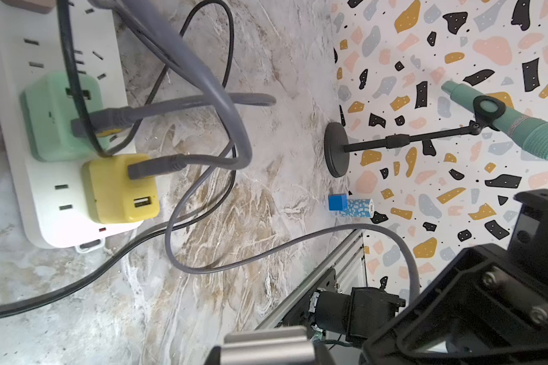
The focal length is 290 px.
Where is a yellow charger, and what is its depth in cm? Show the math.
Pixel: (123, 200)
Edges: (114, 156), (127, 222)
Apparent size = sqrt((127 - 114)**2 + (222 - 156)**2) = 67 px
True size ~ 3.8 cm
Distance = focal length * true size / apparent size = 290 * 3.8 / 67 = 16.4 cm
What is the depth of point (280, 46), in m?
0.470
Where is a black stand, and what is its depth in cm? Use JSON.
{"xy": [338, 149], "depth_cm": 63.1}
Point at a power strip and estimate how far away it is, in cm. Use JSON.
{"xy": [19, 34], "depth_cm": 17.0}
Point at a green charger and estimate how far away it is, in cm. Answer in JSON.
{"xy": [47, 102], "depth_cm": 14.7}
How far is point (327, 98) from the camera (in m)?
0.618
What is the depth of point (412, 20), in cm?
62.9
